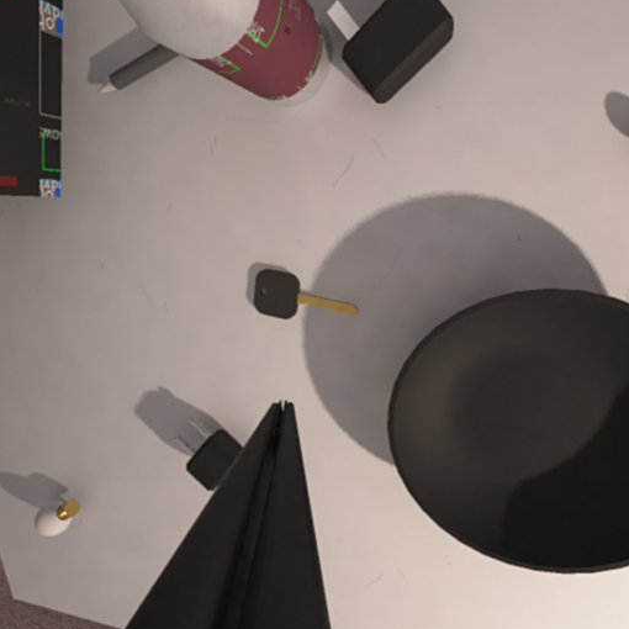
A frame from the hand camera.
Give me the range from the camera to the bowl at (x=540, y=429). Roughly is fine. 20 centimeters
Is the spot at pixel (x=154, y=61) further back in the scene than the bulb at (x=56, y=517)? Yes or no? No
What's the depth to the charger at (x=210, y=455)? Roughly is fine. 25 centimeters
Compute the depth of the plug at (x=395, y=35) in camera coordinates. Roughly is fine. 17 centimeters
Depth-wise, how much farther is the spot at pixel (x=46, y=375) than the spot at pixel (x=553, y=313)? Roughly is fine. 14 centimeters
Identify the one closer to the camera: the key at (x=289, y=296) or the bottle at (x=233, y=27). The bottle
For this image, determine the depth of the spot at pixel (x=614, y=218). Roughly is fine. 18 centimeters
